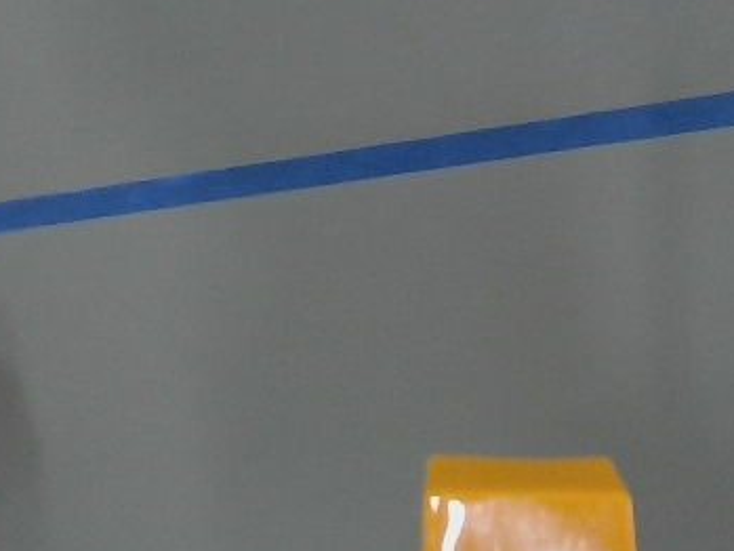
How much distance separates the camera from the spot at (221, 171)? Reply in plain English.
Roughly 12.1 inches from the viewpoint.
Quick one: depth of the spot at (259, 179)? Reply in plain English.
It's 12.0 inches away.
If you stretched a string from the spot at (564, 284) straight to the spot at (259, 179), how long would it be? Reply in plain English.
It comes to 3.9 inches.
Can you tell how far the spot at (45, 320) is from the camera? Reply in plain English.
Its depth is about 13.0 inches.
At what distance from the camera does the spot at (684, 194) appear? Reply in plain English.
Looks like 10.9 inches.
